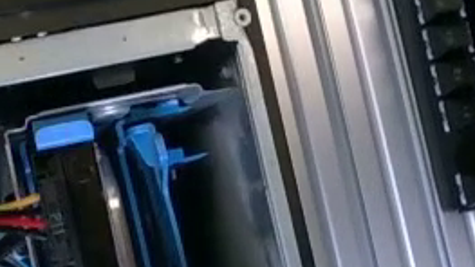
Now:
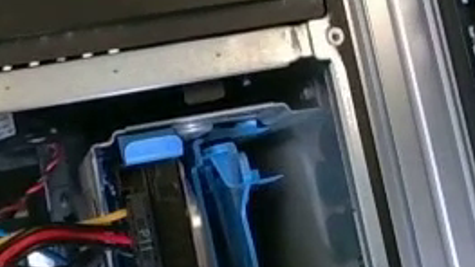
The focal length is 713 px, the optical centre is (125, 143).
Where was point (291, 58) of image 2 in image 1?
[198, 40]
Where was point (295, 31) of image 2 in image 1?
[202, 13]
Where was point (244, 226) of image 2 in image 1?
[167, 204]
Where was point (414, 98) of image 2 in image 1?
[362, 66]
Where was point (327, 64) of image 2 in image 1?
[235, 44]
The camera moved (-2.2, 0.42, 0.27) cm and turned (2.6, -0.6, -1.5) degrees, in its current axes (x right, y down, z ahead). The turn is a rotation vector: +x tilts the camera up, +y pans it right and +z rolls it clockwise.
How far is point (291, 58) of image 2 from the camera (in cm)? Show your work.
Match in image 1: (198, 40)
Lens distortion: small
With the camera's turn undone = (198, 40) rotated by (-2.6, 0.6, 1.5) degrees = (207, 75)
Parallax in x = 207 - 291 = -84 px
Pixels from centre = 207 - 125 = 82 px
Depth = (focal length · move right - pixels from centre · move ahead) / parallax = (713 · (-2.2) - 82 · 0.27) / (-84) = (-1568.6 - 22.14) / (-84) = -1590.74 / (-84) = 18.9 cm
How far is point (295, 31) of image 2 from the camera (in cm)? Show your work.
Match in image 1: (202, 13)
Lens distortion: small
With the camera's turn undone = (202, 13) rotated by (-2.6, 0.6, 1.5) degrees = (212, 48)
Parallax in x = 212 - 295 = -83 px
Pixels from centre = 212 - 125 = 87 px
Depth = (focal length · move right - pixels from centre · move ahead) / parallax = (713 · (-2.2) - 87 · 0.27) / (-83) = (-1568.6 - 23.49) / (-83) = -1592.09 / (-83) = 19.2 cm
